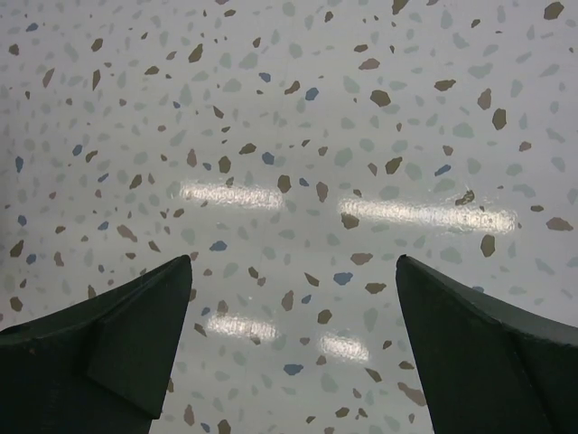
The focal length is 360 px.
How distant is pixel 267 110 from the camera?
0.382 m

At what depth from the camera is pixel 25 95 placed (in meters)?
0.458

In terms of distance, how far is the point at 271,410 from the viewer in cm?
35.2

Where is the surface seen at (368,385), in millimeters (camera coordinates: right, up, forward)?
(68, -154, 334)

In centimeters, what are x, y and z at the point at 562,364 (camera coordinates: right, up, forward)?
(4.3, -2.3, 5.7)

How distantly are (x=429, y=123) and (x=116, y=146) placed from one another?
1.156 feet

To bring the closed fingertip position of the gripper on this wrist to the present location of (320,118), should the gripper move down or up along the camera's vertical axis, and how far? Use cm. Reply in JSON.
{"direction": "up", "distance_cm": 12.5}

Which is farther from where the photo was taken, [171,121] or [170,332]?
[171,121]

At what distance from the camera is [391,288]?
0.338 m

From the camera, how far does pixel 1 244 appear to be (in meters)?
0.444

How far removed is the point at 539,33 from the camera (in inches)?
13.00

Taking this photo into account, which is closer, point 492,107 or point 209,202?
point 492,107

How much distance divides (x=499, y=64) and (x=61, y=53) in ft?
1.684

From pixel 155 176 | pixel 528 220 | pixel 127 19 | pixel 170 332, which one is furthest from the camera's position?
pixel 127 19

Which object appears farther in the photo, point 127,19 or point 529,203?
point 127,19

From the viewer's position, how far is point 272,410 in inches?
13.83

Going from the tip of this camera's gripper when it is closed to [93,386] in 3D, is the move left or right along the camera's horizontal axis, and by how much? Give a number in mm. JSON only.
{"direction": "left", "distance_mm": 44}

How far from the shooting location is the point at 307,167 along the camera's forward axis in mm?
367

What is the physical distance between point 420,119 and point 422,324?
27.5 centimetres

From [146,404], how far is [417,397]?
0.948 feet

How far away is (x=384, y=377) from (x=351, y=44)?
13.13 inches

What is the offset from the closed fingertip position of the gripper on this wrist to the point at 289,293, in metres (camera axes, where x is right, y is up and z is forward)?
(-0.005, -0.053, 0.209)

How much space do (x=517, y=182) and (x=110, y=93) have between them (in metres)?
0.458

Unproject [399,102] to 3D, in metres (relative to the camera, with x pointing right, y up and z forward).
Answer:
(0.103, 0.119, 0.353)

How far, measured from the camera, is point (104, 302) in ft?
0.307

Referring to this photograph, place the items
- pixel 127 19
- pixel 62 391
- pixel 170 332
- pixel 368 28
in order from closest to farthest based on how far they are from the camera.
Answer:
pixel 62 391 < pixel 170 332 < pixel 368 28 < pixel 127 19

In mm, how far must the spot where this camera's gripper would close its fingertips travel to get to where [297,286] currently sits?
213
